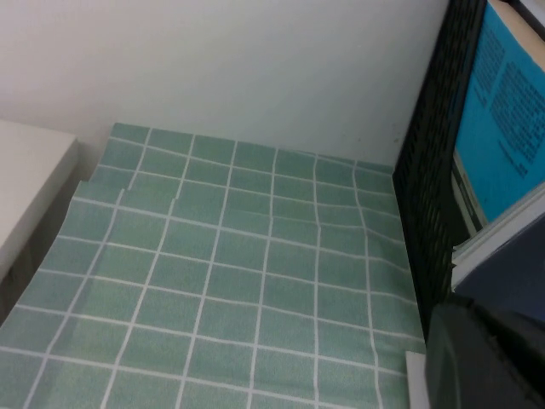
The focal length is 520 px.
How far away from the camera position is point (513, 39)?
0.371 metres

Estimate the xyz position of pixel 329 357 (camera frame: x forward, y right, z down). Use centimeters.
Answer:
(43.9, 4.6, 12.5)

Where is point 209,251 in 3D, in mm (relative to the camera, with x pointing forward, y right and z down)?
(512, -64, 42)

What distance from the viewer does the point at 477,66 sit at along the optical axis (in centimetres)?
44.1

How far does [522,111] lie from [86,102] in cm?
49.9

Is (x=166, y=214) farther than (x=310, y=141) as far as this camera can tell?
No

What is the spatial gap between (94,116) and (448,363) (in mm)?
633

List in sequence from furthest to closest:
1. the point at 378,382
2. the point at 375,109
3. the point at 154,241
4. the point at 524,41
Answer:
the point at 375,109 > the point at 154,241 > the point at 378,382 > the point at 524,41

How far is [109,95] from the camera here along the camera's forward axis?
637 millimetres

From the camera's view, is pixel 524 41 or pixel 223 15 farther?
pixel 223 15

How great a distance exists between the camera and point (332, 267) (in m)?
0.527

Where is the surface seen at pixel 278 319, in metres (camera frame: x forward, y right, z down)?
(0.461, 0.003, 0.099)

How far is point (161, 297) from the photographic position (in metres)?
0.457

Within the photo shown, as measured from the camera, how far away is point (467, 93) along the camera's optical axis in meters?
0.455

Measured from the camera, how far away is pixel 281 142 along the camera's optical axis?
682 mm

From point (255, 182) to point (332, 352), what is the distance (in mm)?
252

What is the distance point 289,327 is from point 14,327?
22.1cm

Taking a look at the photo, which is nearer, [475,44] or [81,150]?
[475,44]

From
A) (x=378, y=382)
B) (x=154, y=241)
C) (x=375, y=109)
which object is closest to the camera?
(x=378, y=382)

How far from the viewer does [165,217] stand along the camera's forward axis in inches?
21.02

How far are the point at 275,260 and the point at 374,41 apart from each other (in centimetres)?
27.4

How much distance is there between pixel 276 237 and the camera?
54.4 centimetres

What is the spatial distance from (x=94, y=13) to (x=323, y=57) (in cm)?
25.8
